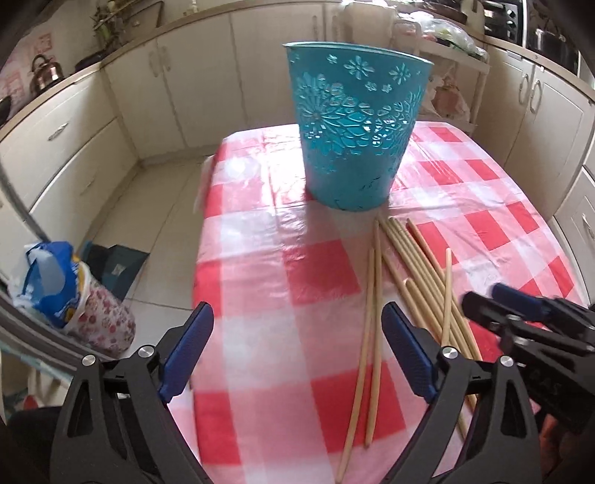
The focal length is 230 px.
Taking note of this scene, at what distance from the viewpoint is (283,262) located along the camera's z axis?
19.6 centimetres

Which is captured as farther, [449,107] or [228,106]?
[228,106]

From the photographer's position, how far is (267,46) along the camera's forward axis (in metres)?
0.672

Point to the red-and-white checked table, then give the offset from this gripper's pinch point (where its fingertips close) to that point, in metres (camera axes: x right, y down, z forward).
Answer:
(260,267), offset (-0.031, -0.013, 0.063)

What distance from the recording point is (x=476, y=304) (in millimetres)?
112

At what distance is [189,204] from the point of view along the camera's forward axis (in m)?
0.911

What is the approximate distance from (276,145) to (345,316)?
10.43 inches

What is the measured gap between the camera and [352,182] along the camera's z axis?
0.659ft

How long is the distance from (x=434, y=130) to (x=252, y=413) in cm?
51.7

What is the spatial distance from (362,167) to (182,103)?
110.0cm

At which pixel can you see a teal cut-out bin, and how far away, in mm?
(353, 123), 152 mm

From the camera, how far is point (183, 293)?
65.6 centimetres

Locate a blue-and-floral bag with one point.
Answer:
[67, 294]

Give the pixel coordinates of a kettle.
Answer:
(44, 72)

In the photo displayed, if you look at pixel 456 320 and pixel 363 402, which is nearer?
pixel 363 402

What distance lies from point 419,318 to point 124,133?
1508 millimetres

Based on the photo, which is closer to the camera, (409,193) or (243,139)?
(409,193)

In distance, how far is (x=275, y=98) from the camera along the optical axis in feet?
2.874

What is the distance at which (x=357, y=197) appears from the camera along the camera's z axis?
214 millimetres

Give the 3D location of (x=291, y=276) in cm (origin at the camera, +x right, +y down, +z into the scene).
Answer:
(-0.4, 2.8, 18.7)

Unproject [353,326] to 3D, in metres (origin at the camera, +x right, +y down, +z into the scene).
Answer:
(0.042, 0.062, 0.158)
